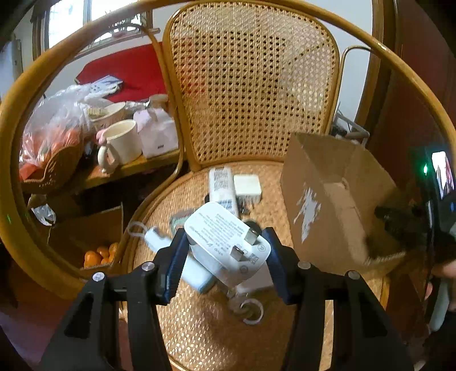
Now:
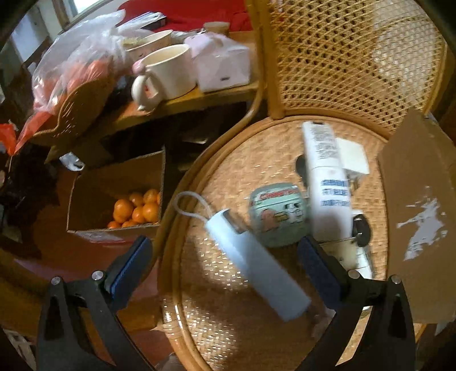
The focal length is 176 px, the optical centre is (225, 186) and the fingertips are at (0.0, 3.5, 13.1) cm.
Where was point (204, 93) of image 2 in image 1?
[147, 159]
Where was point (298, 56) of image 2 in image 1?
[204, 123]
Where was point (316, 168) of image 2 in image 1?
[211, 196]
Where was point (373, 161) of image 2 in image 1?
[275, 184]
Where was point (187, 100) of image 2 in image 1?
[136, 165]
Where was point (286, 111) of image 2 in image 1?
[202, 165]
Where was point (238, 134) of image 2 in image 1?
[169, 185]
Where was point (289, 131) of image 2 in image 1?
[203, 179]
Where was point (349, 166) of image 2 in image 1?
[242, 191]
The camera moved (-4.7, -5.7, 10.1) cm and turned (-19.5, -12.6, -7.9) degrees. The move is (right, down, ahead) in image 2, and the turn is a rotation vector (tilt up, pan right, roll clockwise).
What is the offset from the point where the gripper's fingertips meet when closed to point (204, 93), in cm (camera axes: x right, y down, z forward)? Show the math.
Same point in image 1: (147, 159)
Lens distortion: too large to triangulate
Estimated depth ~ 28.9 cm
Right of the camera ~ -3.9 cm
Down from the camera ~ -17.0 cm
From the fingertips = (right, down, depth) - fingertips = (-3.9, -17.0, 28.9) - (0.0, 3.5, 13.1) = (-3.9, -20.5, 15.8) cm
Between the fingers? no
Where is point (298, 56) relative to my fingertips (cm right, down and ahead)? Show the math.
Same point in image 1: (204, 123)
Lens distortion: too large to triangulate
Estimated depth ~ 17.3 cm
Right of the camera ~ 9.8 cm
Down from the camera ~ -17.4 cm
From the fingertips = (right, down, depth) - fingertips = (9.8, -17.4, 17.3) - (0.0, 3.5, 13.1) = (9.8, -20.9, 4.2) cm
Between the fingers? no
